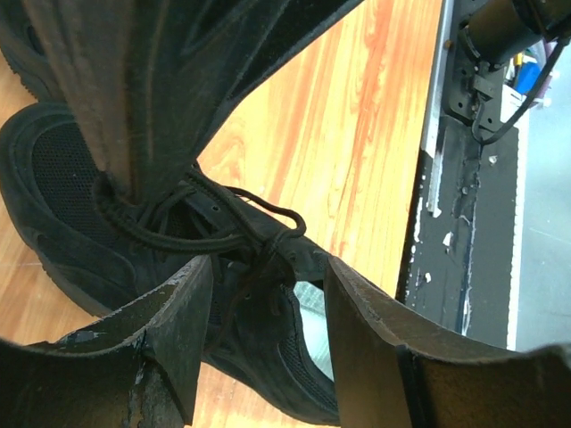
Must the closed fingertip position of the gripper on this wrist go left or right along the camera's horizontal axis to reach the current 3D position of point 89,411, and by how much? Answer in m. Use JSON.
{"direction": "left", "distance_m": 0.020}

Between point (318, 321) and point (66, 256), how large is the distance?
134 millimetres

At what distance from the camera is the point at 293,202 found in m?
0.307

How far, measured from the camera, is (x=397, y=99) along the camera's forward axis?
1.224ft

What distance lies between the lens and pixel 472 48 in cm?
40.4

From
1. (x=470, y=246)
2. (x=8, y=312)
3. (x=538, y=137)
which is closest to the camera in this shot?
(x=8, y=312)

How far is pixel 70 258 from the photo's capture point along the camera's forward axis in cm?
19.4

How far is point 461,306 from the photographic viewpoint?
1.152 ft

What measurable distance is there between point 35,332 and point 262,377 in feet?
0.466

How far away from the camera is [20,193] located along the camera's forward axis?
188 millimetres

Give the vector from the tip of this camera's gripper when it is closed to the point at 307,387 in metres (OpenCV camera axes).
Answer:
(0.017, 0.066, 0.039)

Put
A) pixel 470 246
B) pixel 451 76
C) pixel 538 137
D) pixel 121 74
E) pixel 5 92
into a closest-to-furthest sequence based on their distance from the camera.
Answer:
pixel 121 74 → pixel 5 92 → pixel 470 246 → pixel 451 76 → pixel 538 137

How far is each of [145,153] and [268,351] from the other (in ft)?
0.479

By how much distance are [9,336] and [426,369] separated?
9.84 inches

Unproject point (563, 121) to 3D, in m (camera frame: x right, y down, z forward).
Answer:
(0.330, -0.110, 0.467)

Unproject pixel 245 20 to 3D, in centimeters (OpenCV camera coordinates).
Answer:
(-0.6, -2.7, 5.3)

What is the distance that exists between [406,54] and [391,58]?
0.021 m

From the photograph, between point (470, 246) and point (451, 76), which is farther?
point (451, 76)

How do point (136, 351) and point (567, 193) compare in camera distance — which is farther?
point (567, 193)

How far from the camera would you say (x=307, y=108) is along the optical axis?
0.331 m

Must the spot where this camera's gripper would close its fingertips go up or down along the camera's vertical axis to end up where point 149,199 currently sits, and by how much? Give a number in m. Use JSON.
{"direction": "up", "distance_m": 0.022}

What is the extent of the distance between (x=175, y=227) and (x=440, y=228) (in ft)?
0.861

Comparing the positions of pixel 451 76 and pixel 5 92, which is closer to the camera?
pixel 5 92

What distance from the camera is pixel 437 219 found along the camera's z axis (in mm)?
363

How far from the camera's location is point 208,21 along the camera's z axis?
0.048 metres

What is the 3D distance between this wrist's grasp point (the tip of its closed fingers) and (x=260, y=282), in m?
0.033

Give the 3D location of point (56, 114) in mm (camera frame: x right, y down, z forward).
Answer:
(-119, -52, 196)
